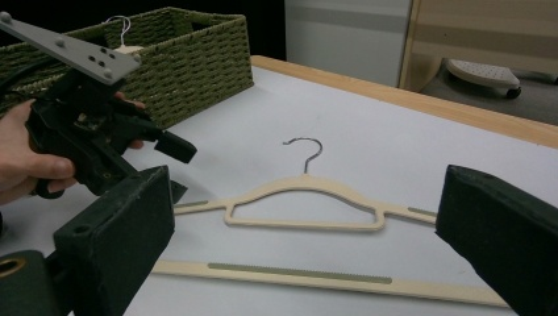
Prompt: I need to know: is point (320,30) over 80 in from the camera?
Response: No

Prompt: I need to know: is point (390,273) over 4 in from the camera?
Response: Yes

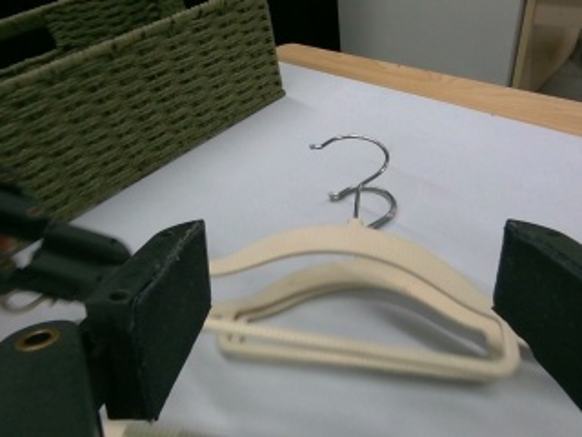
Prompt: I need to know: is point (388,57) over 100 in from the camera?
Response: No

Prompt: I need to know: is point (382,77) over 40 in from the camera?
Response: No

